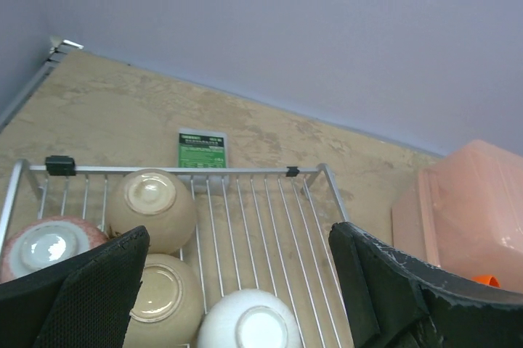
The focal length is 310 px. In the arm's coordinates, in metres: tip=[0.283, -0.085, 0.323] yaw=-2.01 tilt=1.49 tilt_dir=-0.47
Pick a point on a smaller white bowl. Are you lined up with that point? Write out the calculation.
Smaller white bowl: at (248, 322)
Going straight down, the gripper lands at: (188, 329)
Gap right in the image ≈ 0.056 m
Gap up in the image ≈ 0.004 m
Image right, in the arm's axes = (cos(yaw), sin(yaw)) = (cos(-2.01), sin(-2.01)) = (-0.425, -0.905)
Image up, in the arm's axes = (-sin(yaw), cos(yaw)) = (0.905, -0.425)
Move = gap right × image right + gap up × image up = 0.056 × (-0.425, -0.905) + 0.004 × (0.905, -0.425) = (-0.020, -0.052) m
New position = tip + move = (0.283, -0.085) + (-0.020, -0.052) = (0.263, -0.137) m
Length of the move = √((-0.020)² + (-0.052)²) = 0.056 m
Lined up (within 0.02 m)? 0.056 ≥ 0.02, so no
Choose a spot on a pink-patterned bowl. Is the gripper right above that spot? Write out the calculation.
Pink-patterned bowl: at (58, 237)
Going straight down, the gripper lands at: (188, 329)
Gap right in the image ≈ -0.145 m
Gap up in the image ≈ 0.073 m
Image right, in the arm's axes = (cos(yaw), sin(yaw)) = (cos(-2.01), sin(-2.01)) = (-0.425, -0.905)
Image up, in the arm's axes = (-sin(yaw), cos(yaw)) = (0.905, -0.425)
Move = gap right × image right + gap up × image up = -0.145 × (-0.425, -0.905) + 0.073 × (0.905, -0.425) = (0.128, 0.100) m
New position = tip + move = (0.283, -0.085) + (0.128, 0.100) = (0.411, 0.015) m
Length of the move = √(0.128² + 0.100²) = 0.162 m
Lined up (within 0.02 m)? 0.162 ≥ 0.02, so no
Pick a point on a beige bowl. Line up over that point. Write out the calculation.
Beige bowl: at (150, 199)
Going straight down, the gripper lands at: (188, 329)
Gap right in the image ≈ -0.065 m
Gap up in the image ≈ 0.129 m
Image right, in the arm's axes = (cos(yaw), sin(yaw)) = (cos(-2.01), sin(-2.01)) = (-0.425, -0.905)
Image up, in the arm's axes = (-sin(yaw), cos(yaw)) = (0.905, -0.425)
Move = gap right × image right + gap up × image up = -0.065 × (-0.425, -0.905) + 0.129 × (0.905, -0.425) = (0.144, 0.004) m
New position = tip + move = (0.283, -0.085) + (0.144, 0.004) = (0.427, -0.081) m
Length of the move = √(0.144² + 0.004²) = 0.144 m
Lined up before moving (within 0.02 m)? 0.144 ≥ 0.02, so no
